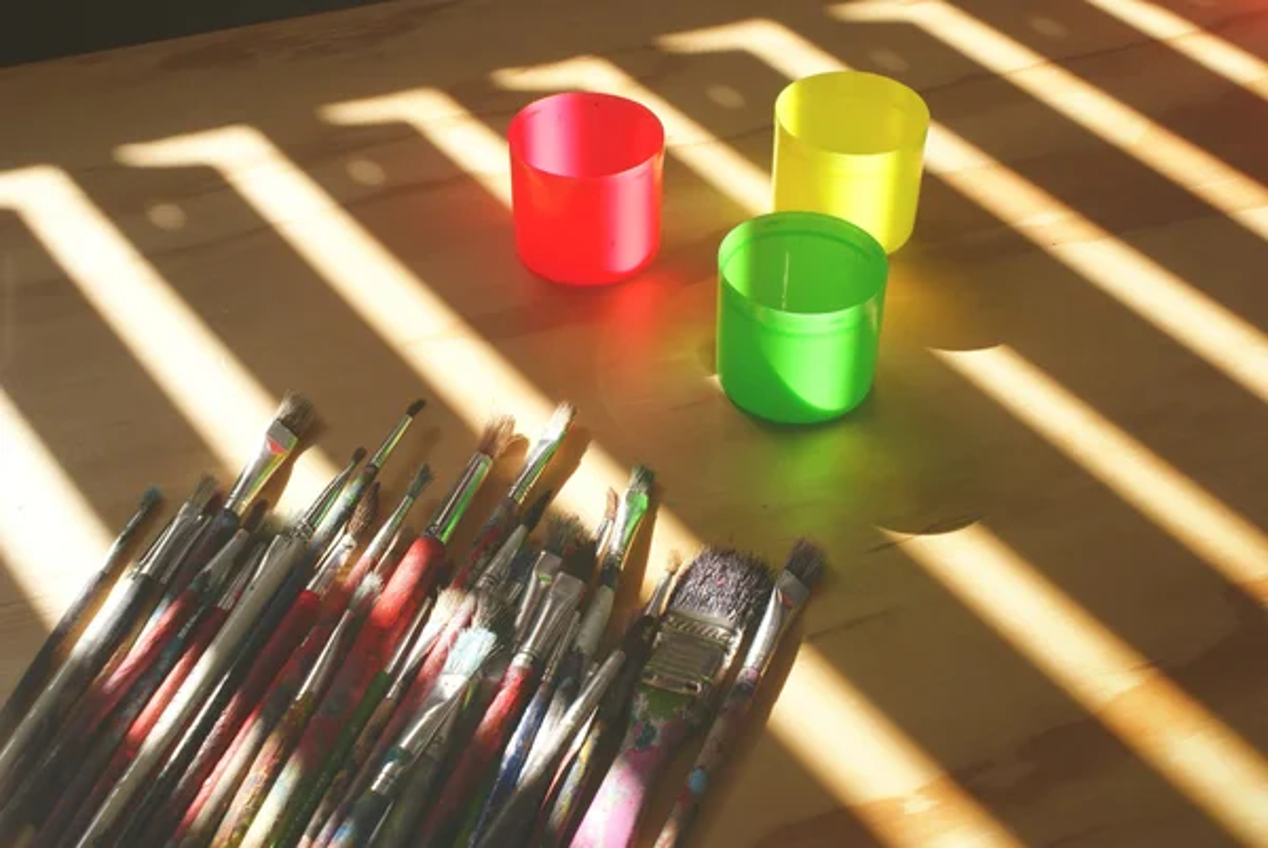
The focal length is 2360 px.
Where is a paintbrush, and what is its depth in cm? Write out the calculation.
Position in the image: (244, 489)
Endpoints: (157, 614), (307, 400)
Apparent span = √((307 − 157)² + (614 − 400)²) = 261 px
Actual span ≈ 10.5 cm
Depth = focal length × actual span ÷ apparent span = 2360 × 10.5 ÷ 261 = 94.9 cm
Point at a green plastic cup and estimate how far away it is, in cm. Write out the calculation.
Position in the image: (799, 316)
Endpoints: (793, 421), (806, 212)
Apparent span = √((806 − 793)² + (421 − 212)²) = 209 px
Actual span ≈ 8.7 cm
Depth = focal length × actual span ÷ apparent span = 2360 × 8.7 ÷ 209 = 98.2 cm
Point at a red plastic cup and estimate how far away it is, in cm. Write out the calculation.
Position in the image: (586, 187)
Endpoints: (584, 91), (588, 284)
Apparent span = √((588 − 584)² + (284 − 91)²) = 193 px
Actual span ≈ 8.5 cm
Depth = focal length × actual span ÷ apparent span = 2360 × 8.5 ÷ 193 = 103.9 cm
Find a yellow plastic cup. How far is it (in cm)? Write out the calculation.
Position in the image: (852, 151)
Endpoints: (804, 79), (907, 237)
Apparent span = √((907 − 804)² + (237 − 79)²) = 189 px
Actual span ≈ 8.5 cm
Depth = focal length × actual span ÷ apparent span = 2360 × 8.5 ÷ 189 = 106.1 cm
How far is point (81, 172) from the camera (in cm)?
110.7
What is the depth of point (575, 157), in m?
1.092
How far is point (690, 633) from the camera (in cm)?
88.6
